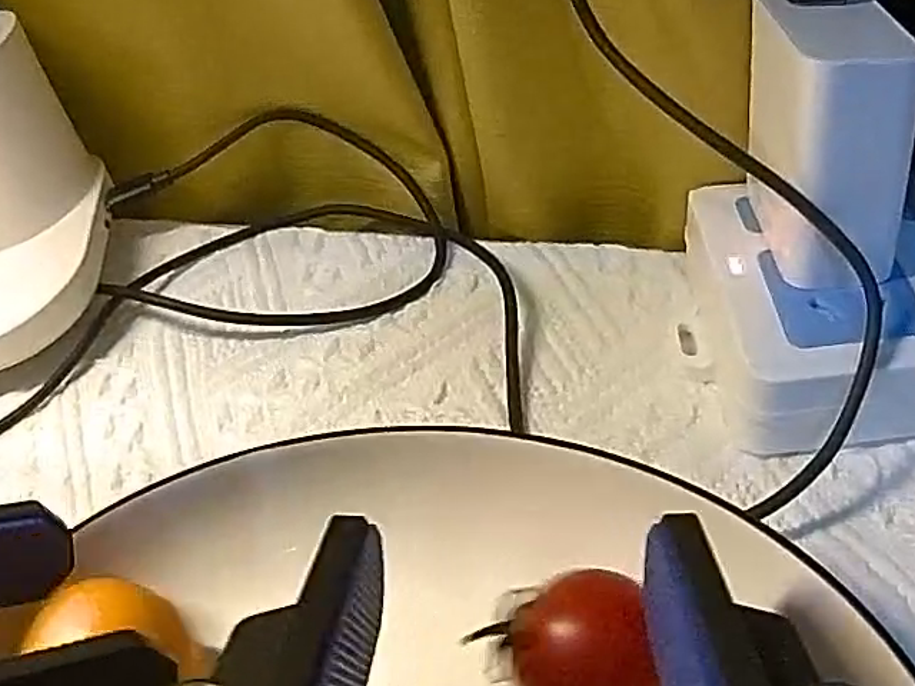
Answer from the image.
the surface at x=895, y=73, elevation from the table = 3in
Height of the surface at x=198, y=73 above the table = 2in
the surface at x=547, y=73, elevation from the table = 2in
